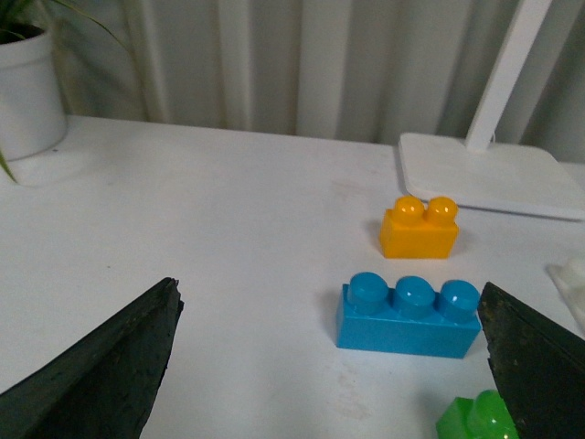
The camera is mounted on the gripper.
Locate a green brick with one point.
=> (475, 420)
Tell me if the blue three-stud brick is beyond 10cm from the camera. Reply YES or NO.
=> YES
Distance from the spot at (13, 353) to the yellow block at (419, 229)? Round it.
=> ~34cm
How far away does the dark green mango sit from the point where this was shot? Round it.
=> I can't spot any dark green mango.
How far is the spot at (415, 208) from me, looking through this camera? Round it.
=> It's about 34cm away.
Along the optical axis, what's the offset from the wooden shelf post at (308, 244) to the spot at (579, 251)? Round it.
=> I'd need a view that shows the wooden shelf post, and this one doesn't.
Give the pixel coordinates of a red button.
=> There isn't a red button in this view.
